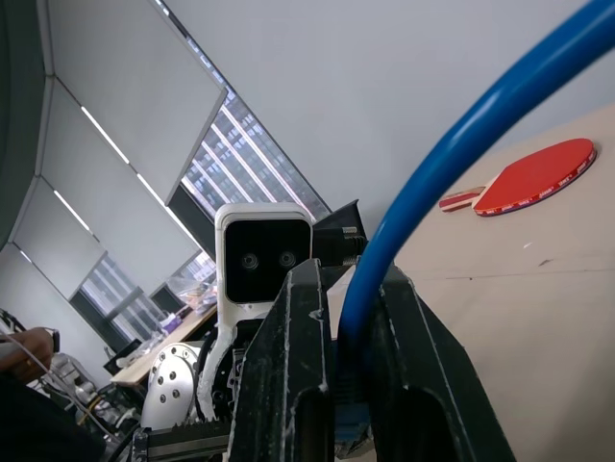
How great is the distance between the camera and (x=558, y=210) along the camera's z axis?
397mm

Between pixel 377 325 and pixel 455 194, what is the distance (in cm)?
64.5

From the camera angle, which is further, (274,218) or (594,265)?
(594,265)

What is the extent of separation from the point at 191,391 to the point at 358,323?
0.737 feet

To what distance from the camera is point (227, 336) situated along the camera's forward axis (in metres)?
0.189

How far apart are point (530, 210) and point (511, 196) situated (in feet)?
0.154

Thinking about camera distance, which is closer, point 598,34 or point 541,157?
point 598,34

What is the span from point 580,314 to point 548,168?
0.942ft

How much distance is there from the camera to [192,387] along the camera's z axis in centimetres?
25.4

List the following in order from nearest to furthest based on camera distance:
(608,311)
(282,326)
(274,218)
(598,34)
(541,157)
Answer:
(598,34)
(282,326)
(274,218)
(608,311)
(541,157)

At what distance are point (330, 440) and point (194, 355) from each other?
23.3 cm

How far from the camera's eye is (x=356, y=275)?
2.58 inches

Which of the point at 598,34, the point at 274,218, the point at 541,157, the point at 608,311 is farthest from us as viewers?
the point at 541,157

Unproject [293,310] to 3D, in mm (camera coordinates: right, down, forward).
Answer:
(-1, 14, 67)

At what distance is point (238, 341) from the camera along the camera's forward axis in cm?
18.0

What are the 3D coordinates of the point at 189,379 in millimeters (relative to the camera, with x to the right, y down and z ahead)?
(-77, 102, 259)

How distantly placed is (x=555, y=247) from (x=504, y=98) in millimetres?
358

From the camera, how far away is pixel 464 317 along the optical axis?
1.160 feet

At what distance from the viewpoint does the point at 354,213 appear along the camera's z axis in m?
1.086

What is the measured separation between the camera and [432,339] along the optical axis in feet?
0.205

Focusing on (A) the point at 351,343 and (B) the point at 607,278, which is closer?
(A) the point at 351,343

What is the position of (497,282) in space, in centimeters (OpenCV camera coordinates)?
(18.8, 5.0, 36.3)

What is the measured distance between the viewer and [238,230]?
7.08 inches
